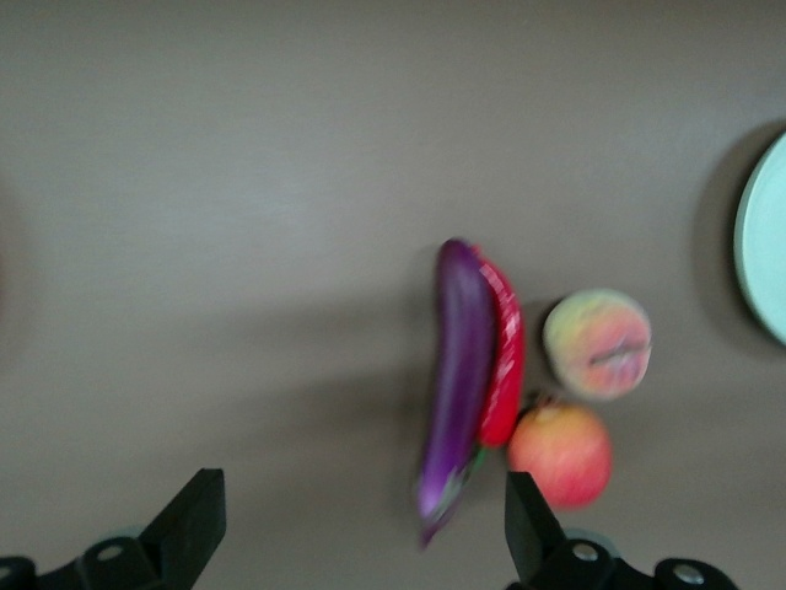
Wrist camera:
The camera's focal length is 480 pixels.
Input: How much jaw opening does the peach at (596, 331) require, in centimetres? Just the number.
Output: 7.7
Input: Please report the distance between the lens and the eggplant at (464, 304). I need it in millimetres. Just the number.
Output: 353
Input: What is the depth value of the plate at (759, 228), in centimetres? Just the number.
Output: 41.4
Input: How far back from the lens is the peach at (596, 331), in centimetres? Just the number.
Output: 35.1
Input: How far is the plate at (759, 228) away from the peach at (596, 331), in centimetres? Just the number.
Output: 20.2
